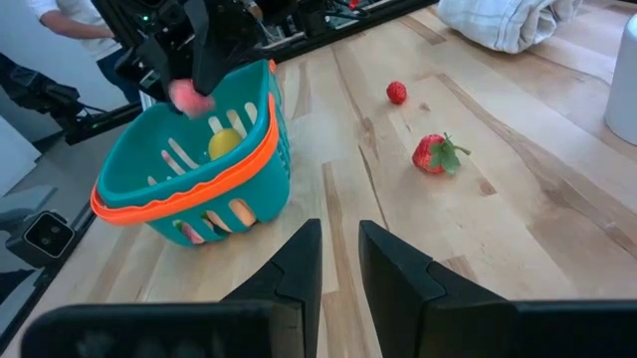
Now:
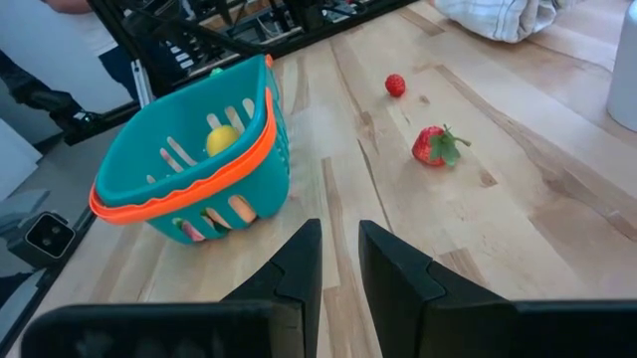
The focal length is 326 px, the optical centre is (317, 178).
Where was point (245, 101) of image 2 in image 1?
[247, 105]
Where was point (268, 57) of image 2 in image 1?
[271, 62]
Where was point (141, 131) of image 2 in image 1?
[143, 133]
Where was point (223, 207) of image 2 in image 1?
[224, 210]
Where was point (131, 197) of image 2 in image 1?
[133, 198]
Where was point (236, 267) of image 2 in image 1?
[235, 270]
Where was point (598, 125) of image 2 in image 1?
[597, 137]
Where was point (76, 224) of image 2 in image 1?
[74, 223]
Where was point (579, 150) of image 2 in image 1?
[578, 161]
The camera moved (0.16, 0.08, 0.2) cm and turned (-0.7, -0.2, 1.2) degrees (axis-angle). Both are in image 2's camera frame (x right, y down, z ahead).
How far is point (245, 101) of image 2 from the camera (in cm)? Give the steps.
Same point in image 1: (247, 105)
Lens distortion: small
With the camera's turn undone = (247, 105) rotated by (0.7, 0.2, -1.2) degrees = (246, 102)
Shift in x = 246 - 245 = 1 px, too small to triangulate
Depth by eye ≈ 43.1 cm
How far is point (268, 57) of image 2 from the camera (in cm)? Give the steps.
Same point in image 1: (271, 62)
Lens distortion: small
With the camera's turn undone = (271, 62) rotated by (0.7, 0.2, -1.2) degrees = (269, 59)
Shift in y = 59 - 57 = 2 px, too small to triangulate
Depth by eye ≈ 40.9 cm
